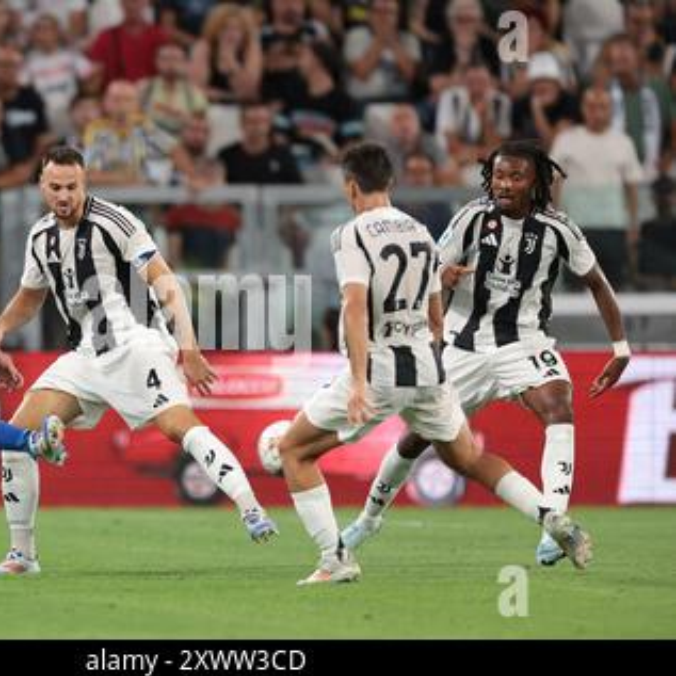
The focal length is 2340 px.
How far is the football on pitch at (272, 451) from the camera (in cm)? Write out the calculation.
Edges: (281, 419), (271, 474)
Actual span ≈ 27.0 cm
Apparent span = √((281 − 271)² + (474 − 419)²) = 56 px
Depth = focal length × actual span / apparent span = 2340 × 27.0 / 56 = 1128.2 cm
